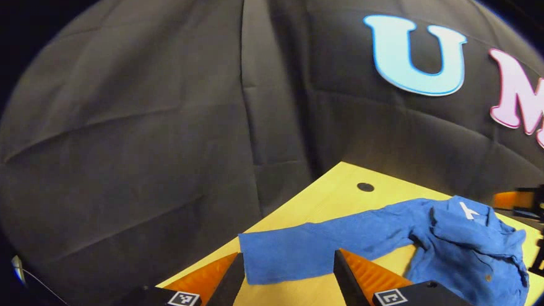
**Question:** farther from camera: the spot at [441, 246] or the spot at [180, 285]?
**Answer:** For the spot at [441, 246] versus the spot at [180, 285], the deeper object is the spot at [441, 246].

**Question:** farther from camera: the spot at [367, 140] or the spot at [361, 59]?
**Answer:** For the spot at [367, 140] versus the spot at [361, 59], the deeper object is the spot at [367, 140].

**Question:** farther from camera: the spot at [363, 48] or the spot at [325, 264]?
**Answer:** For the spot at [363, 48] versus the spot at [325, 264], the deeper object is the spot at [363, 48].

